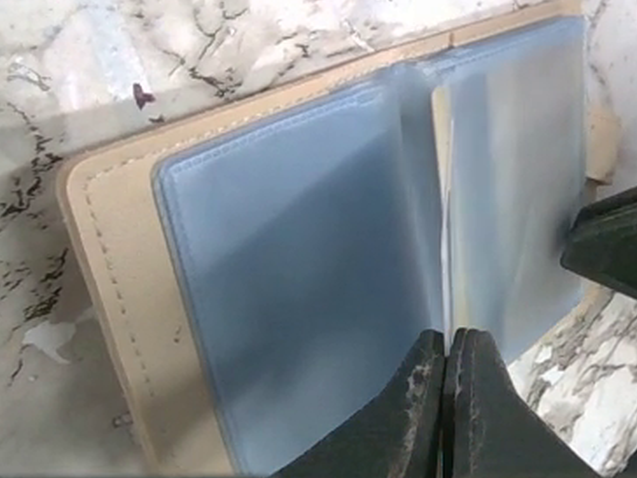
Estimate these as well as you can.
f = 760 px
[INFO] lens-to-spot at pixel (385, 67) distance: 17.6 centimeters
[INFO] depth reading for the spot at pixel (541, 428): 8.9 centimeters
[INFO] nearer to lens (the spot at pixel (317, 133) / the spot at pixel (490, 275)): the spot at pixel (317, 133)
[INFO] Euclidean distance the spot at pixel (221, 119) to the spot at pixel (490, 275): 9.0 centimeters
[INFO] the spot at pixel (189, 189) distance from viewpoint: 14.6 centimeters
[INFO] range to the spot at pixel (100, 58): 14.4 centimeters
